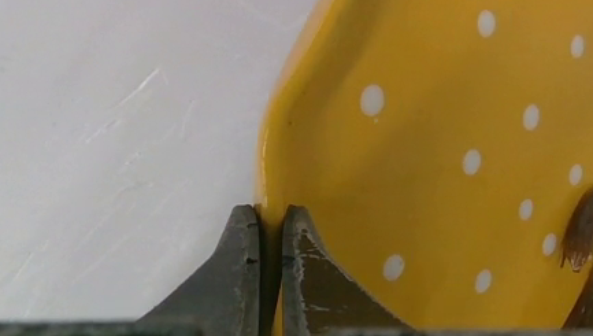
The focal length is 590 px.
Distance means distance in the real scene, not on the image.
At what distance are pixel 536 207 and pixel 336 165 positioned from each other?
0.094m

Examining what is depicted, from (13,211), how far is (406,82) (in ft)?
1.139

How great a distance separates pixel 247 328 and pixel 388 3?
0.107 m

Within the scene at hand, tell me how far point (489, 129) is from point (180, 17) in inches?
11.27

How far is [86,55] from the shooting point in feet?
1.289

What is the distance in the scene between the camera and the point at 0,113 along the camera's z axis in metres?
0.379

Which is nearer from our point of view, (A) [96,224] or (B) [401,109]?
(B) [401,109]

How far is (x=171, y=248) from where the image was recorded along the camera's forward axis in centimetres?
51.6

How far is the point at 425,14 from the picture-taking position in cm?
16.4

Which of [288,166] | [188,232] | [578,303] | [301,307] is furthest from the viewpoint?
[188,232]

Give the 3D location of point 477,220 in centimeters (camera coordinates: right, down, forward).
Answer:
(5.9, 1.7, 19.3)

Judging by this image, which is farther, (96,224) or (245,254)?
(96,224)

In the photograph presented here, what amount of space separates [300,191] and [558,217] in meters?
0.119

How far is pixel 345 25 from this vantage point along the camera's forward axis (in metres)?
0.147

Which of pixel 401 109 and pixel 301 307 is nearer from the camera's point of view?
pixel 301 307

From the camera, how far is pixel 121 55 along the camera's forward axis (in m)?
0.406

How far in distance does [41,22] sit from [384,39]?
0.939 ft

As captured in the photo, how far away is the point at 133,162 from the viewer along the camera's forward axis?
45.3 cm

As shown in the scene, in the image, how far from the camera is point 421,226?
17.9 cm

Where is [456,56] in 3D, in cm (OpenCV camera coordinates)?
(4.8, -3.3, 17.6)

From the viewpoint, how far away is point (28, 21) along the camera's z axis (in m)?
0.361

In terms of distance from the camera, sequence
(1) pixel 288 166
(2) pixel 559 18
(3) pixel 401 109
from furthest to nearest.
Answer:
(2) pixel 559 18
(3) pixel 401 109
(1) pixel 288 166

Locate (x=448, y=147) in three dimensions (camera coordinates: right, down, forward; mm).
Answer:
(47, -6, 181)
